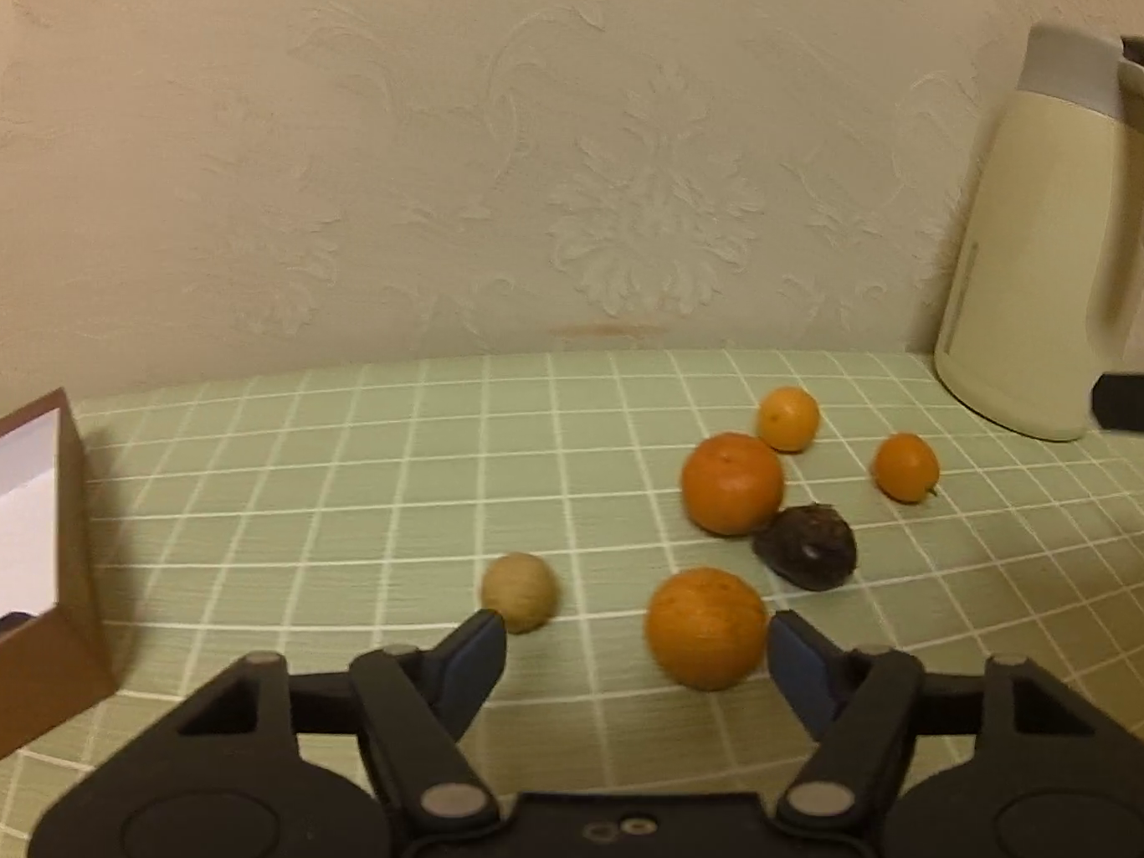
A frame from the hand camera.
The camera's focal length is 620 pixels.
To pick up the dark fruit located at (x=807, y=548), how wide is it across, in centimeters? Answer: Best guess: 3.8 cm.
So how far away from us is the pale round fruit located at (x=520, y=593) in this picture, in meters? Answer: 0.200 m or so.
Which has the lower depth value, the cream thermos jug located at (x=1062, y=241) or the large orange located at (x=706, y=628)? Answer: Pretty sure it's the large orange.
